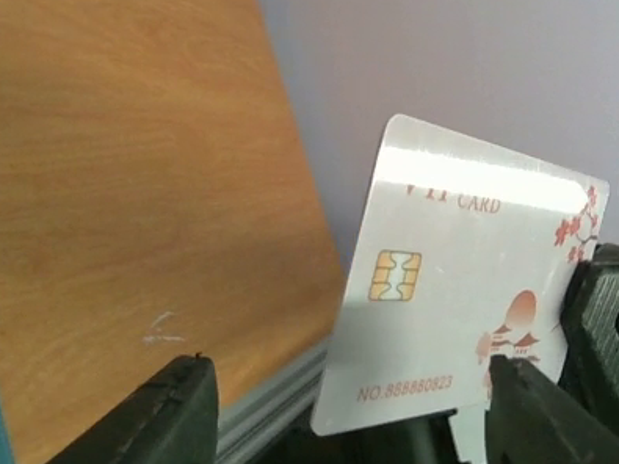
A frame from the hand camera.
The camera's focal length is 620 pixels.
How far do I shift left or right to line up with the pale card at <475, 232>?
2.4 centimeters to the right
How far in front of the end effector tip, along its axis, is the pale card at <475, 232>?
3.1 centimeters
